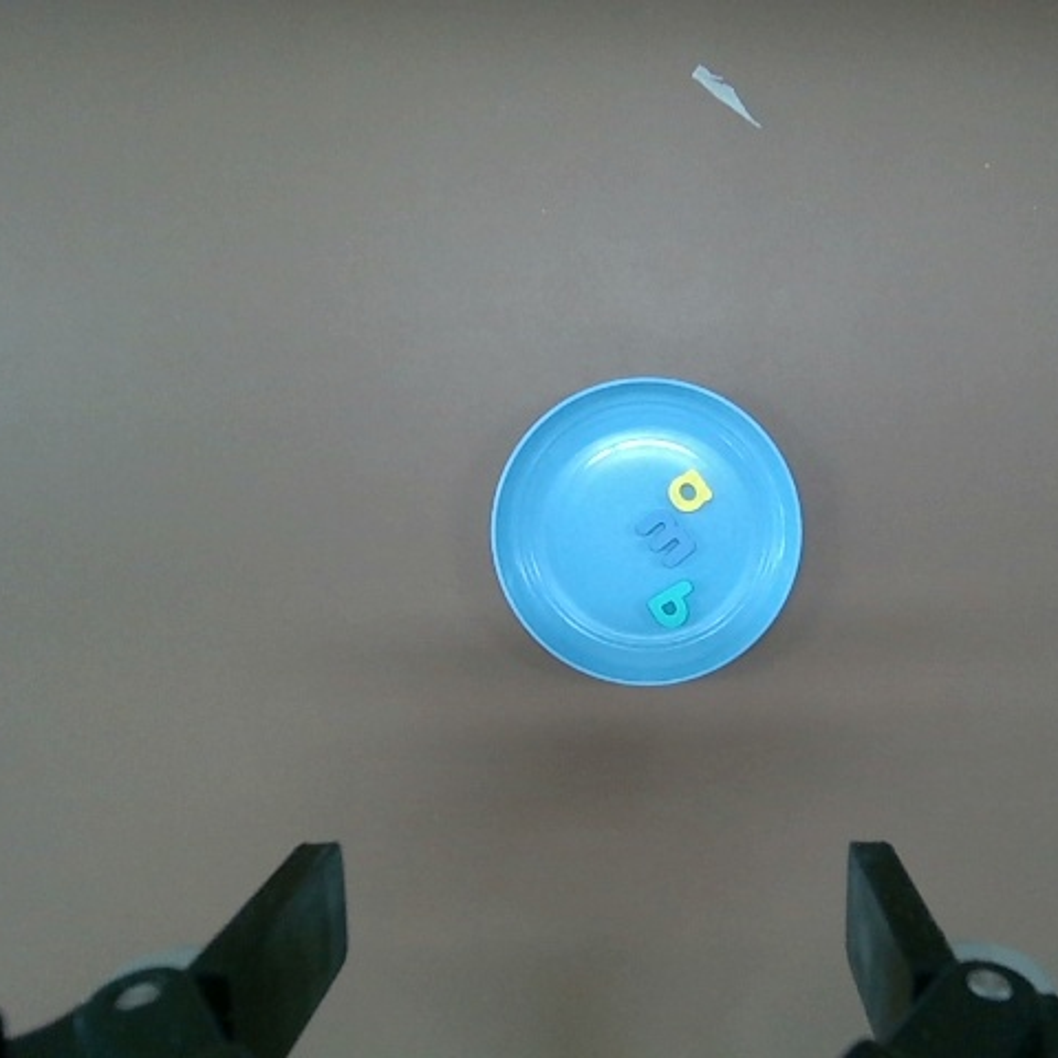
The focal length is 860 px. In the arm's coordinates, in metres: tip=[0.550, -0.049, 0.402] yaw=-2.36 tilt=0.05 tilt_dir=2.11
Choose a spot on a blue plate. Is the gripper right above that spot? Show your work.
Blue plate: at (580, 596)
Where the gripper would land: (644, 549)
Error right in the image ~ -0.043 m
Error up in the image ~ -0.031 m
Image right, in the arm's axes = (cos(yaw), sin(yaw)) = (cos(-2.36), sin(-2.36)) = (-0.710, -0.704)
Image up, in the arm's axes = (-sin(yaw), cos(yaw)) = (0.704, -0.710)
Move = error right * image right + error up * image up = -0.043 * (-0.710, -0.704) + (-0.031) * (0.704, -0.710) = (0.009, 0.052) m
Goal = tip + move = (0.550, -0.049) + (0.009, 0.052) = (0.559, 0.003) m
Distance to move = sqrt(0.009**2 + 0.052**2) = 0.053 m
Lined up (within 0.02 m)? 0.053 >= 0.02, so no
